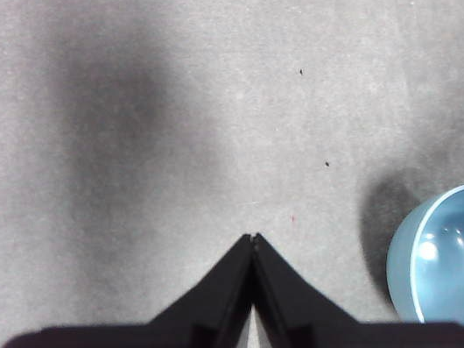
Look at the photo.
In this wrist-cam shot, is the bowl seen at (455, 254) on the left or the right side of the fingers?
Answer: Right
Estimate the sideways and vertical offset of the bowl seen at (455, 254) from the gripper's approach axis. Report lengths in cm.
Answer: Right 15.8 cm, then down 10.3 cm
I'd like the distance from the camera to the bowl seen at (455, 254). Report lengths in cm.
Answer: 31.2 cm
